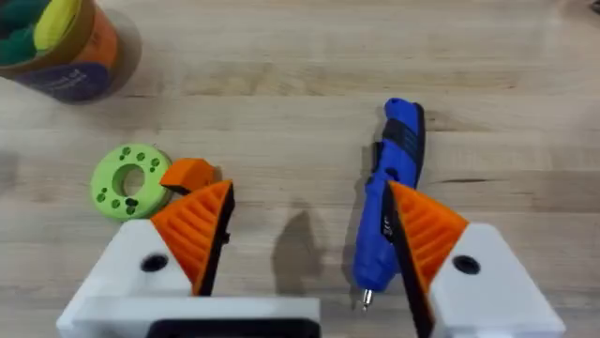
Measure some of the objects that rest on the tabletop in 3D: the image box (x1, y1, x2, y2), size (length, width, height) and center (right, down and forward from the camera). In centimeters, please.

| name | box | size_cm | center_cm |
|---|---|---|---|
| orange plastic block | [160, 158, 215, 195] | [3.9, 2.7, 8.5] | [-10.8, 1.0, 35.5] |

